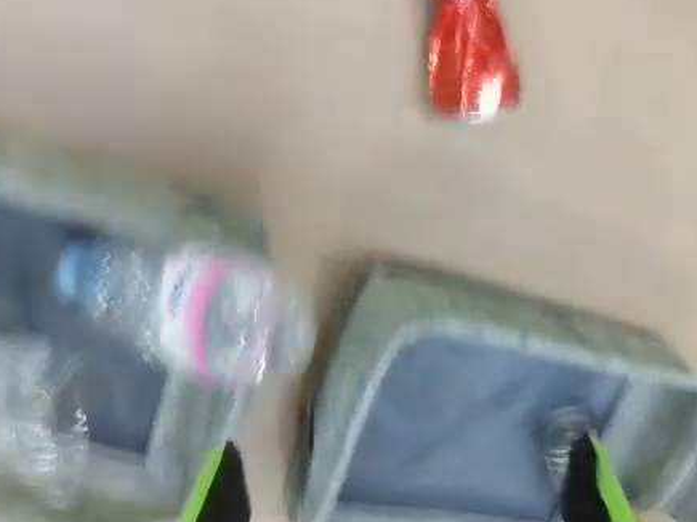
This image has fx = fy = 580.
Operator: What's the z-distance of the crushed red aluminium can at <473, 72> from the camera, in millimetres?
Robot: Around 296 mm.
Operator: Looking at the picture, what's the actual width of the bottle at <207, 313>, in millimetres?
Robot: Around 60 mm.
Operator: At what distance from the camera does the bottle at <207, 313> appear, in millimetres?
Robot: Around 241 mm.
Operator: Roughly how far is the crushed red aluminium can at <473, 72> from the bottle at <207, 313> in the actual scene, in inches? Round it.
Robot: Around 7 in.
